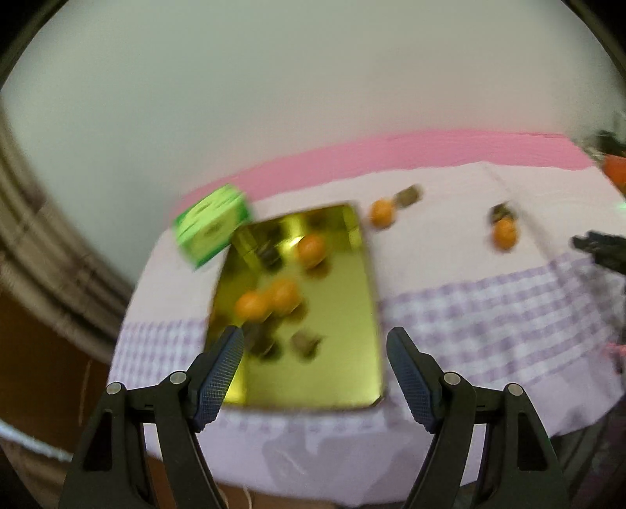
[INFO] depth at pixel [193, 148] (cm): 49.1
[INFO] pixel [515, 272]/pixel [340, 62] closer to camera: pixel [515, 272]
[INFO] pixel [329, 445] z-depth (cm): 17.4
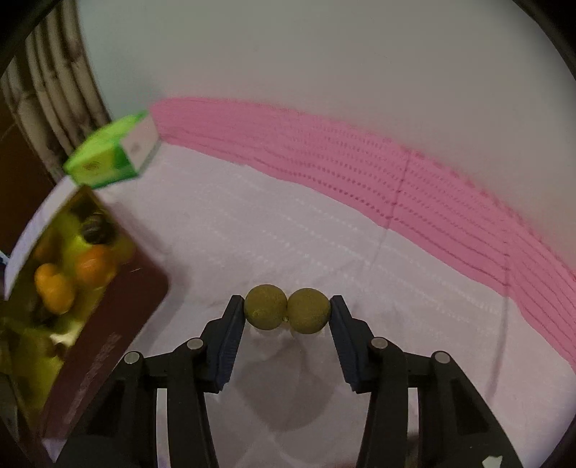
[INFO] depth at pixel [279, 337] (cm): 13.4
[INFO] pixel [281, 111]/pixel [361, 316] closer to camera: pixel [361, 316]
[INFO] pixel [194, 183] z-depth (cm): 21.4
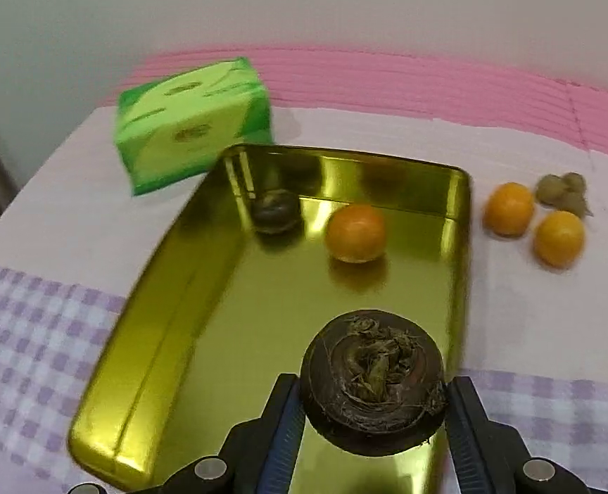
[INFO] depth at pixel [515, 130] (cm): 37.0
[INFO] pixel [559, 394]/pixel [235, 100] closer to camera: pixel [559, 394]
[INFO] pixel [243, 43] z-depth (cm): 55.2
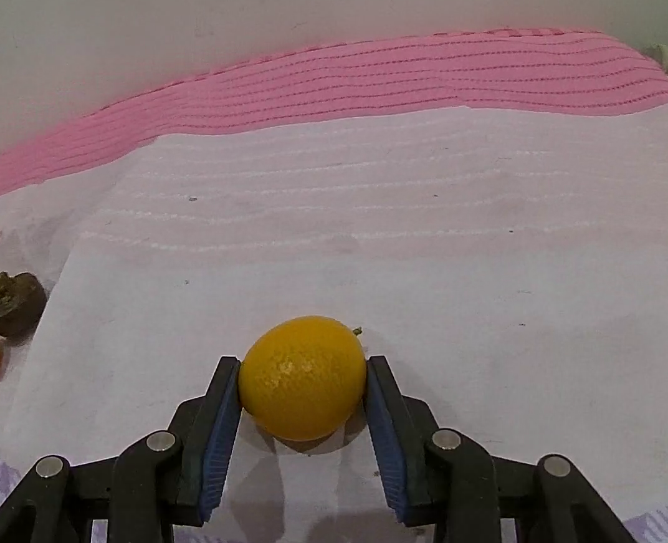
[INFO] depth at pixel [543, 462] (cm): 6.8
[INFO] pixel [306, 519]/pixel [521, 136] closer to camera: pixel [306, 519]
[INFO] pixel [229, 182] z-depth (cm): 21.3
